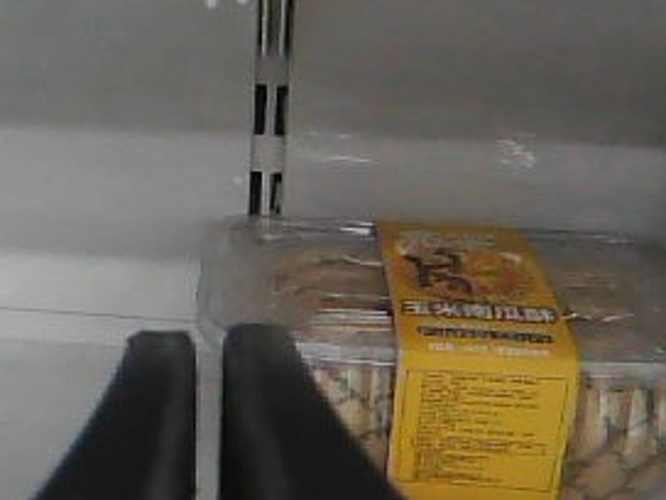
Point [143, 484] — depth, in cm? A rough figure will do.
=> 9
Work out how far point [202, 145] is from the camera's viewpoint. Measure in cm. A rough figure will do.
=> 64
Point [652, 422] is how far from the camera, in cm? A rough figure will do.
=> 54
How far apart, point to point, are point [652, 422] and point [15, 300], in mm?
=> 341
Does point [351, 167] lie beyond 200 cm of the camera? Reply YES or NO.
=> NO.
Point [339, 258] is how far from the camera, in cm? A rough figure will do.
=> 59
